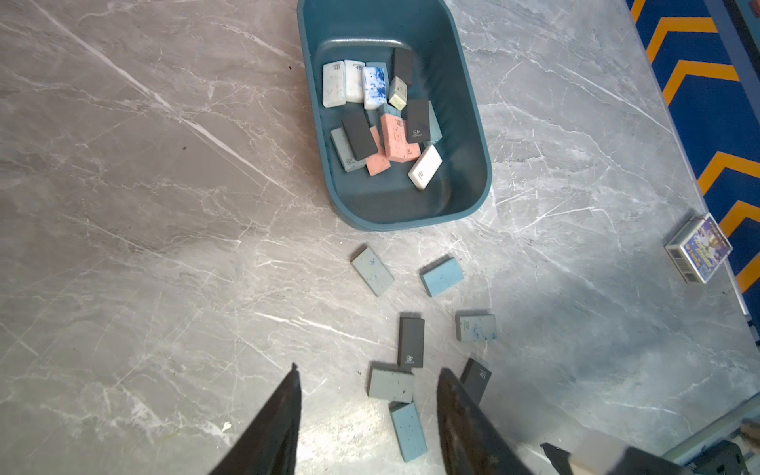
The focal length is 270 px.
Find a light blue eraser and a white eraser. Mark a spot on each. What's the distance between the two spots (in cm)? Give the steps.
Light blue eraser: pixel (368, 264), depth ≈ 27.5 cm
White eraser: pixel (428, 162), depth ≈ 30.2 cm
Offset across the image ≈ 12.6 cm
Depth offset = 30.2 - 27.5 = 2.7 cm
Distance = √(offset across the image² + depth offset²) = √(12.6² + 2.7²) = 12.9 cm
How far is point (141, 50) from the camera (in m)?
0.270
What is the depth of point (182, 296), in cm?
24.2
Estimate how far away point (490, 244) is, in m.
0.323
